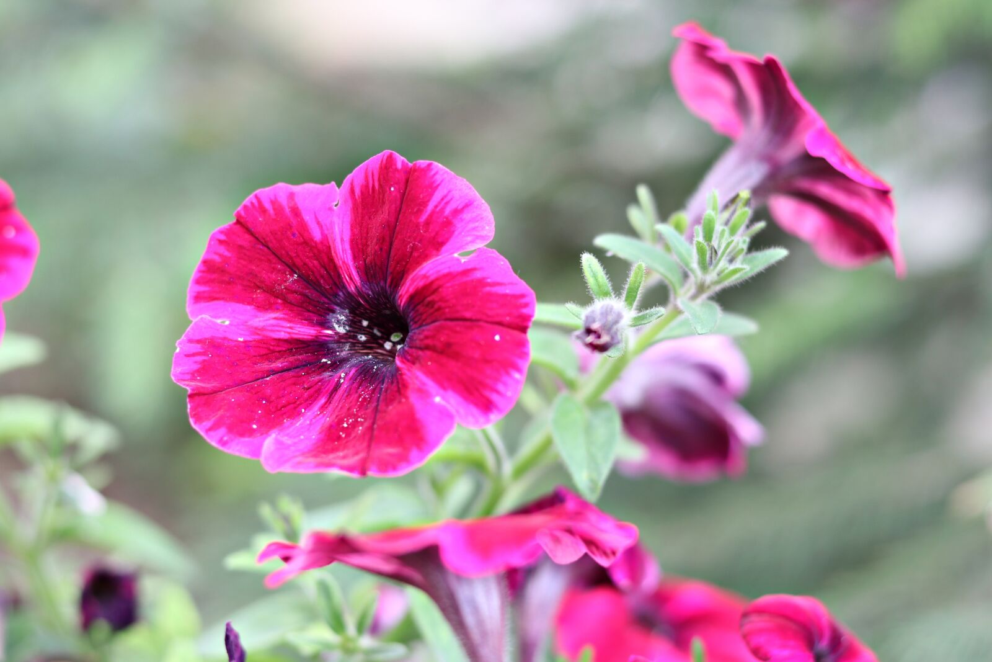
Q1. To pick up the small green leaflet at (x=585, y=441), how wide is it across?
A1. 1.1 cm.

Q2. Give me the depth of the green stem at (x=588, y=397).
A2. 23.4 cm.

